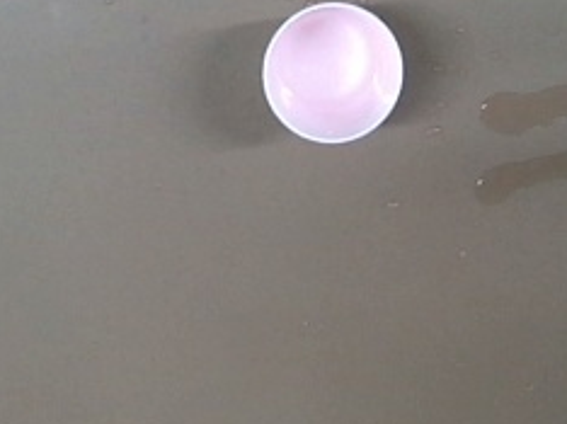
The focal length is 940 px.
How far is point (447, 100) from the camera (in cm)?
60.0
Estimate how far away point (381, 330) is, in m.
0.631
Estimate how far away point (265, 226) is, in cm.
61.7
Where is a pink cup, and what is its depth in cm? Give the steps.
Pixel: (335, 61)
Edge pixels: (262, 72), (401, 72)
Span in the image = 401 - 262 = 139 px
Physical span ≈ 8.2 cm
Depth = focal length * physical span / span in the image = 940 * 8.2 / 139 = 55.5 cm
